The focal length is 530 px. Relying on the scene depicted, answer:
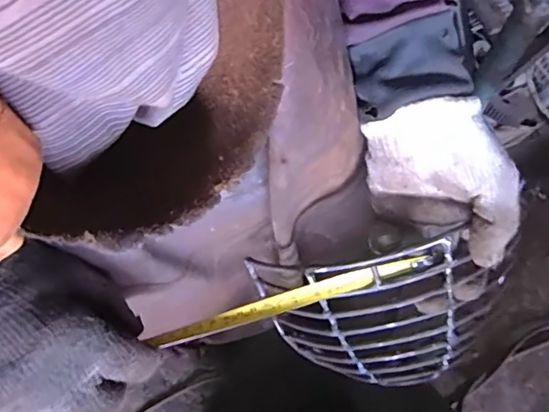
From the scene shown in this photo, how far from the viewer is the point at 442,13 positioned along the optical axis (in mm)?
338

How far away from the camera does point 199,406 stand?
114.5 cm

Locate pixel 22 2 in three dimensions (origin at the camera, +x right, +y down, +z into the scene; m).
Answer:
(-0.062, -0.050, 0.132)

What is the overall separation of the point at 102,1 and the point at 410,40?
24.3cm

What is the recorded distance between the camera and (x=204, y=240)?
39.9cm

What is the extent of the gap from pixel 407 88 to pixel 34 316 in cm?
26.4

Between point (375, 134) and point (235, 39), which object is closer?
point (235, 39)

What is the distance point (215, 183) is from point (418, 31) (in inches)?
8.08

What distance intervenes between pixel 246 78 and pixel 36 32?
0.273ft

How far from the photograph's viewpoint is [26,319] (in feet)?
0.984

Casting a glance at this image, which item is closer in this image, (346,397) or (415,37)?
(415,37)

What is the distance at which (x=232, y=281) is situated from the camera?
19.08 inches

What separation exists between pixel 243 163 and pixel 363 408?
0.802 m

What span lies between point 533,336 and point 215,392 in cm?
71.7

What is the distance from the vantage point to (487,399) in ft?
3.732

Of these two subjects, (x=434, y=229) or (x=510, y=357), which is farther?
(x=510, y=357)

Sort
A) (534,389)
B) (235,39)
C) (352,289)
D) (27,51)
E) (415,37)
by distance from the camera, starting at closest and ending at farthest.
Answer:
(27,51) < (235,39) < (415,37) < (352,289) < (534,389)

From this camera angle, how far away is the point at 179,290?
44.3 cm

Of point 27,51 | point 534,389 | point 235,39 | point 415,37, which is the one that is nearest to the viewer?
point 27,51

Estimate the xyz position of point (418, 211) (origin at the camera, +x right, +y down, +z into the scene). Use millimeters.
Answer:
(108, 4, 401)

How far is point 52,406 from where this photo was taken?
1.038ft

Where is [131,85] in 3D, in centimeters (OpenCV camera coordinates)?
(-4.7, -4.0, 17.5)

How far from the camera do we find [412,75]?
34.5 cm
